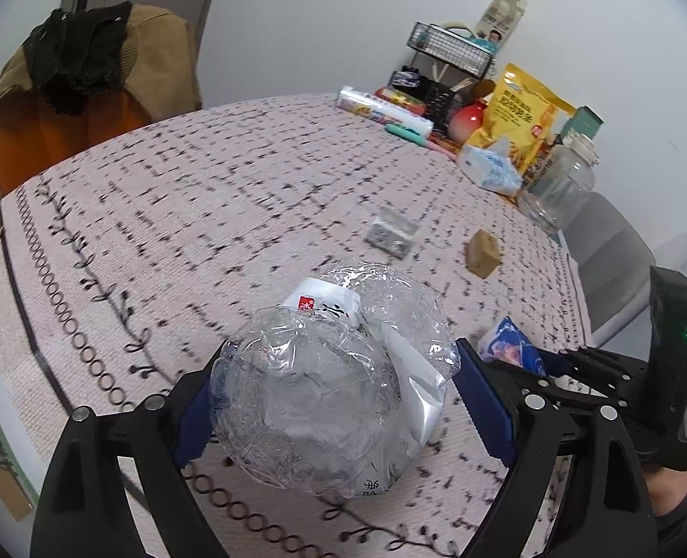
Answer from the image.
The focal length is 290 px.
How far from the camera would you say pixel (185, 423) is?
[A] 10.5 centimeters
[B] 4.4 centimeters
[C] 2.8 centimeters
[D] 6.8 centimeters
D

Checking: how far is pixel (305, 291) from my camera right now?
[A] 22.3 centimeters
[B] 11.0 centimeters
B

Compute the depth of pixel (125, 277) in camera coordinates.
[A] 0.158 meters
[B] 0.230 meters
A

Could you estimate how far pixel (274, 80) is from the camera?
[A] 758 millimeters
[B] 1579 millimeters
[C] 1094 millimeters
C

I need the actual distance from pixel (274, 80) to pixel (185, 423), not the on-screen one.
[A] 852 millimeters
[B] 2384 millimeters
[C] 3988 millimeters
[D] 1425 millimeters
D

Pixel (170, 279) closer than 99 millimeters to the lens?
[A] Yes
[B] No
B

